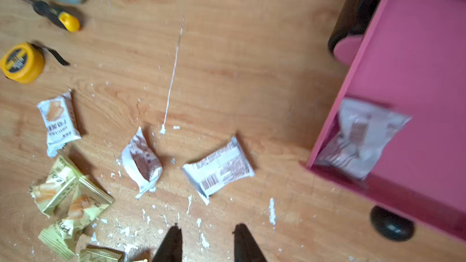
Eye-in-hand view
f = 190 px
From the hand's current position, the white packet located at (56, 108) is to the left.
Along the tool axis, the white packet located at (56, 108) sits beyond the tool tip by 8.1 in.
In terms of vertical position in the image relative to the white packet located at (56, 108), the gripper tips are further down.
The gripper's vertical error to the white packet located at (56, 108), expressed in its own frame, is 0.8 in down.
